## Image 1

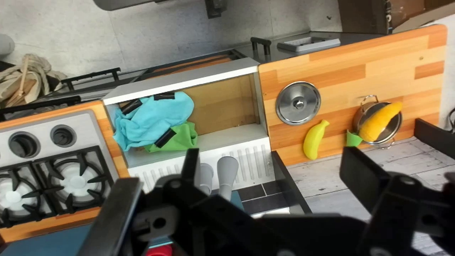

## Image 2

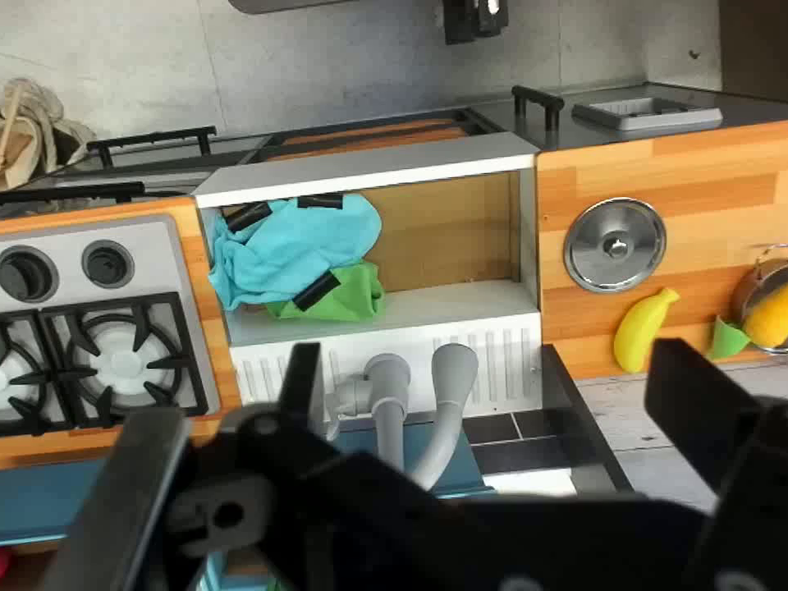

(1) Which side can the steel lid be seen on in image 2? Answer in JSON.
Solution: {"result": "right"}
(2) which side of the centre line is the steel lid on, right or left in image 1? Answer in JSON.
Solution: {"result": "right"}
